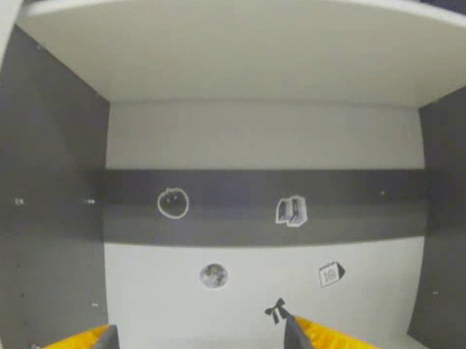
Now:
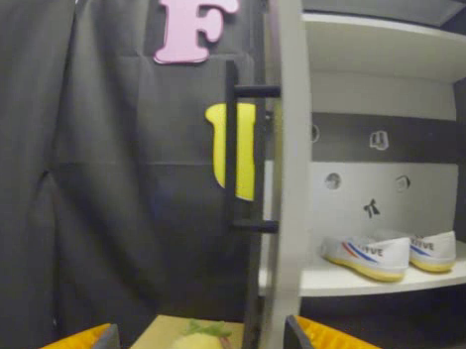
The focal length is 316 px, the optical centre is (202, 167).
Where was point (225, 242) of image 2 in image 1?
hidden
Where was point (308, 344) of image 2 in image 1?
on the gripper
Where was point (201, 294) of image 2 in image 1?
out of view
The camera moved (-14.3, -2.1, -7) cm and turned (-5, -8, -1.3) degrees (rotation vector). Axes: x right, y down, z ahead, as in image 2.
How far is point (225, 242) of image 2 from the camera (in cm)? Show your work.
Same point in image 1: hidden, so can't triangulate
Estimated depth ≈ 100.3 cm
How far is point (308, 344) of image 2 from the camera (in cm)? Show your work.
Same point in image 1: it moves with the camera, so can't triangulate
Estimated depth ≈ 10.8 cm
